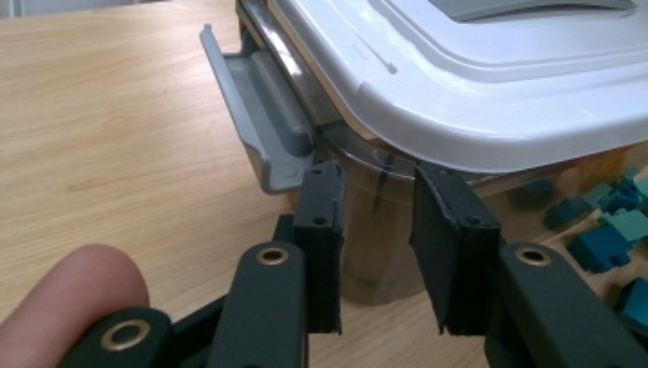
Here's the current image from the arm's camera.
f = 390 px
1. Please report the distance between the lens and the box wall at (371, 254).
178 mm
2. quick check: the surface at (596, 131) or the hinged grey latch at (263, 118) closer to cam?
the surface at (596, 131)
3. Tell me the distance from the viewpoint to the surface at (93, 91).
322 mm
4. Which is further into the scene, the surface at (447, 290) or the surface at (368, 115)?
the surface at (368, 115)
